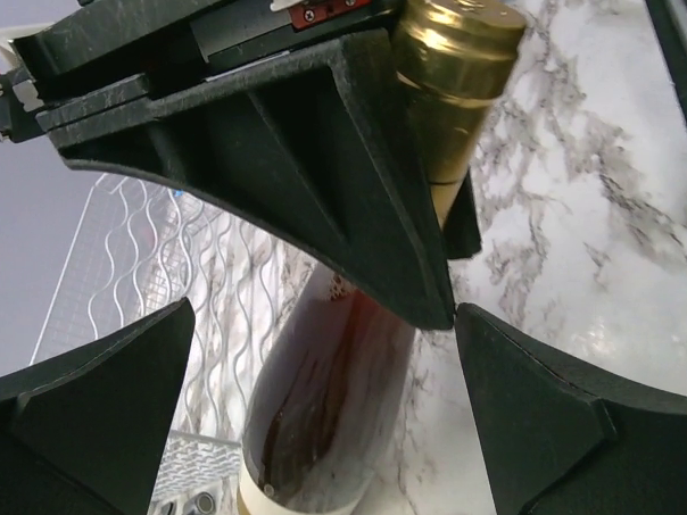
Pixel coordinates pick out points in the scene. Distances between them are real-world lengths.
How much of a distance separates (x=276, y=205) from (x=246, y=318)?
1.246 feet

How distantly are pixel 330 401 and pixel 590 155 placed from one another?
259 mm

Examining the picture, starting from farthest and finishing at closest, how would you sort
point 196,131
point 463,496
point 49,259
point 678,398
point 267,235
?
1. point 49,259
2. point 267,235
3. point 463,496
4. point 196,131
5. point 678,398

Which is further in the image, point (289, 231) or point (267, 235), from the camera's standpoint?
point (267, 235)

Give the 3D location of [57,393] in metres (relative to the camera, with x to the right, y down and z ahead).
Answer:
(-0.052, 0.025, 0.080)

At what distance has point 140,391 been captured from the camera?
111mm

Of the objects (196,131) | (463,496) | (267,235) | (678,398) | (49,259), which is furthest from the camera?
(49,259)

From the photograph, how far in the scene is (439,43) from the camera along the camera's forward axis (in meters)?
0.093

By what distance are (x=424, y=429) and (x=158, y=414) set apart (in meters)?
0.219

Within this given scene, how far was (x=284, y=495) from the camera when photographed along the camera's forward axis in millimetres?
197

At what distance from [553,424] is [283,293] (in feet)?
1.311

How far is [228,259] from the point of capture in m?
0.575

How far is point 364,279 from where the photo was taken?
0.124m

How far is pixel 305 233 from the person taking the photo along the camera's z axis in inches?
4.86

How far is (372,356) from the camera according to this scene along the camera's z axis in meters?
0.157

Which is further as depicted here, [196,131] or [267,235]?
[267,235]

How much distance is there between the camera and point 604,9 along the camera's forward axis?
353 millimetres

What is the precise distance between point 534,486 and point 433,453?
21.6 centimetres

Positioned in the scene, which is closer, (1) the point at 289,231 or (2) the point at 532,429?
(2) the point at 532,429

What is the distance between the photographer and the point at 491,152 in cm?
36.6

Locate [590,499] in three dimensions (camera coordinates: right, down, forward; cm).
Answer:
(3.9, 3.9, 7.0)

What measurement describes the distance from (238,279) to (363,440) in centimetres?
38.8

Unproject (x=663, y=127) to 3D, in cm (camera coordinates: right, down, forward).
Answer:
(20.5, -8.3, 28.2)
